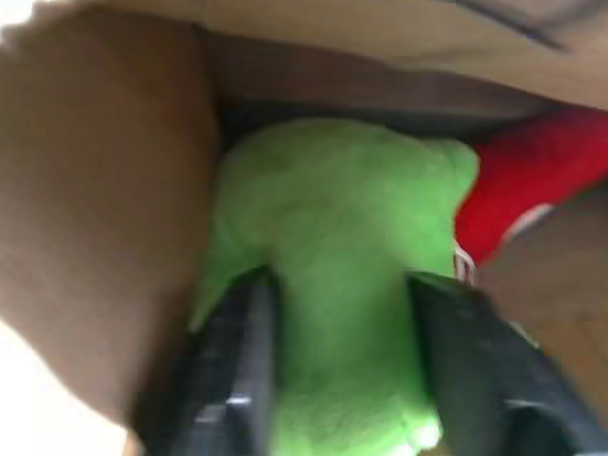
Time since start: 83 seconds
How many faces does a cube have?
Six faces
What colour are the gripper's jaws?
The gripper's jaws are black or dark grey.
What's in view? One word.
Toys
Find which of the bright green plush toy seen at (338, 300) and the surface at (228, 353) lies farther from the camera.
The bright green plush toy seen at (338, 300)
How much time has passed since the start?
83 seconds
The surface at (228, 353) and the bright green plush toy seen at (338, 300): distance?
Around 3 centimetres
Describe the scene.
A soft, bright green item sits between the dark jaws of a gripper, with brown cardboard-like flaps around it. A red item with a bit of white lies off to the right. The picture is quite blurry.
